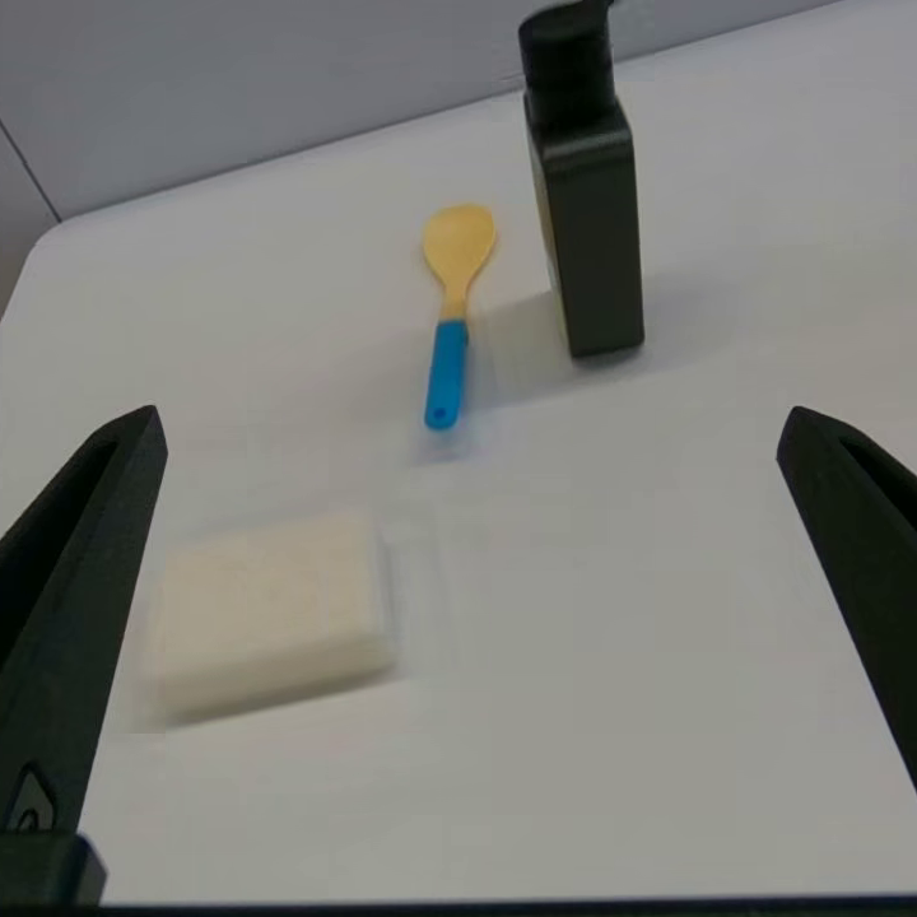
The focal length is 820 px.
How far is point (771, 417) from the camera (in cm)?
32.2
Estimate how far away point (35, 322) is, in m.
0.52
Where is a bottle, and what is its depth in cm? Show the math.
Pixel: (582, 150)
Endpoints: (535, 185), (635, 171)
Span in the image = sqrt((635 - 535)^2 + (185 - 171)^2) = 101 px
Physical span ≈ 3.7 cm
Distance from the camera = focal length * physical span / span in the image = 820 * 3.7 / 101 = 30.0 cm
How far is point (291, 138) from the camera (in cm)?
58.8
